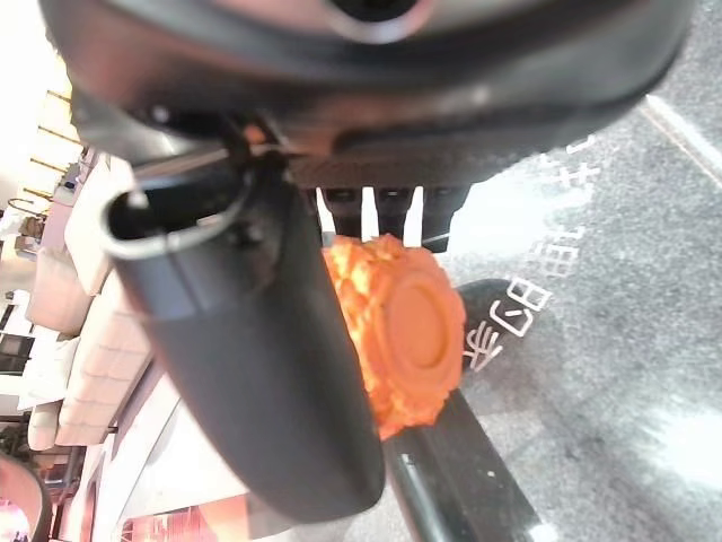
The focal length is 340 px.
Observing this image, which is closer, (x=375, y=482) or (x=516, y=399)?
(x=375, y=482)

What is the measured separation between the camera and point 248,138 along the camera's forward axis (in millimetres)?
50

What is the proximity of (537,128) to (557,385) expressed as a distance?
0.129 metres

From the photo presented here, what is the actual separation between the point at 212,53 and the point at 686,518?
0.171 m

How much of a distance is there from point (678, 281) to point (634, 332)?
23mm

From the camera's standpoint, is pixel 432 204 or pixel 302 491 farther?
pixel 432 204

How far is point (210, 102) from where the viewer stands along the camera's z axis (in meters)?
0.044

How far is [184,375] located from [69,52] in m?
0.042

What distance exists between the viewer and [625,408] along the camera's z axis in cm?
12.4

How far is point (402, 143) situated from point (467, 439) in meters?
0.113

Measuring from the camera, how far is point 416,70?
41 mm

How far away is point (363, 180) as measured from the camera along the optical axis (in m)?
0.074

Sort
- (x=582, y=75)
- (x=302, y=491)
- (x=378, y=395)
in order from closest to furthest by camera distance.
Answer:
(x=582, y=75) → (x=302, y=491) → (x=378, y=395)

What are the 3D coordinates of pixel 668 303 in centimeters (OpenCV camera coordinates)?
(11.0, 0.8, 12.1)

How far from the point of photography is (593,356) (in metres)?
0.136

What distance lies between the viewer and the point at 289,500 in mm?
69

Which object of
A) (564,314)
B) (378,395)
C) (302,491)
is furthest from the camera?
(564,314)

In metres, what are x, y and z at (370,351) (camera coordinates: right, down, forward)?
(0.004, 0.021, 0.104)

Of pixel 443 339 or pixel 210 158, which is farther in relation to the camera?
pixel 443 339

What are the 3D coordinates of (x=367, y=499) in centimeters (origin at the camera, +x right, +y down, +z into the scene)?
(0.2, 5.0, 7.9)

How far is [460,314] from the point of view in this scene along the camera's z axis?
125 millimetres

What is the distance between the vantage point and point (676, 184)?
126mm

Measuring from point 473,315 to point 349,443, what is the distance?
13.3cm
